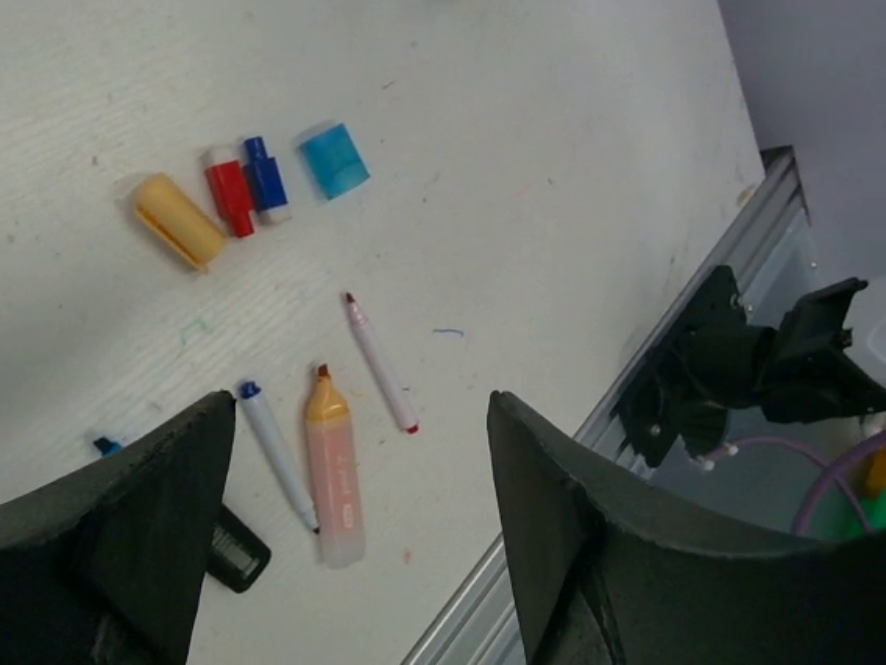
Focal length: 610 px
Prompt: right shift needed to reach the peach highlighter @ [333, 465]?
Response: No

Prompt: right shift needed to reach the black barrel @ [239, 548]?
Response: No

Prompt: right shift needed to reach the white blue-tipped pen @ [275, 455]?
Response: No

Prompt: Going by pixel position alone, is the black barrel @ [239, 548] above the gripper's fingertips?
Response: No

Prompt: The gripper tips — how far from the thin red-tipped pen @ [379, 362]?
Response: 0.177 m

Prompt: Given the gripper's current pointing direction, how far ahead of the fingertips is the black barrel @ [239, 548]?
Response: 0.016 m

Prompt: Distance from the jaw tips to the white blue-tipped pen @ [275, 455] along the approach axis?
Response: 0.056 m

